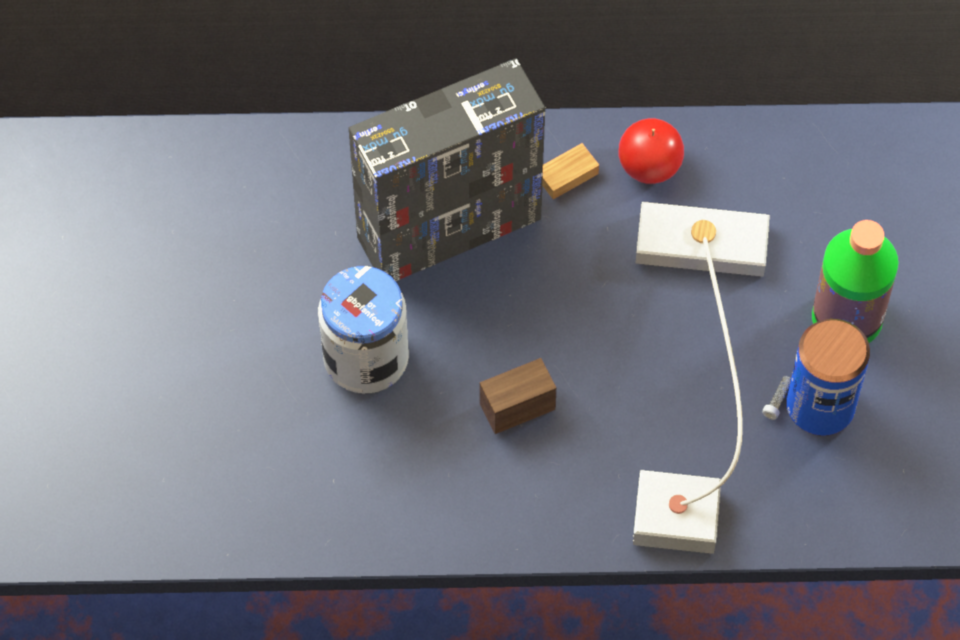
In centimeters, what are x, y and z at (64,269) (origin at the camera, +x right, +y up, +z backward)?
(-41.0, 5.0, -275.9)

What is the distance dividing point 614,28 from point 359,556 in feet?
3.03

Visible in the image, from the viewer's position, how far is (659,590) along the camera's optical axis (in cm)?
342.6

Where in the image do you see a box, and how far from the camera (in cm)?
(448, 170), 261.6 cm

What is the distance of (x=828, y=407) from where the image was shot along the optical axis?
2.62 meters

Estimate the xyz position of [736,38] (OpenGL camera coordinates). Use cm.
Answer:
(30.4, 33.4, -331.8)

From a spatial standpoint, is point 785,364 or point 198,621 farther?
point 198,621

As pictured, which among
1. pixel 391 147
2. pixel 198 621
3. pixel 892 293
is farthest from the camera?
pixel 198 621

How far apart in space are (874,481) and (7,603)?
1.24 meters

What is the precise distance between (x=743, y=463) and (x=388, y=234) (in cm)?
40.2

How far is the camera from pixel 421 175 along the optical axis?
2.60 m

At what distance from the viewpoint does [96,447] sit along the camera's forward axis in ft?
8.75

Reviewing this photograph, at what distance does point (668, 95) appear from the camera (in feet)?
11.24

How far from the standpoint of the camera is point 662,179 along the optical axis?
277.6 centimetres

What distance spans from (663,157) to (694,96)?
27.01 inches

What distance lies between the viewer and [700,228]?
9.007ft

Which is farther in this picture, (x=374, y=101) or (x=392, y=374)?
(x=374, y=101)

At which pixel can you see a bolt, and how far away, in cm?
(777, 399), 267.8 cm

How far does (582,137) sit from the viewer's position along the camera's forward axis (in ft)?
9.29
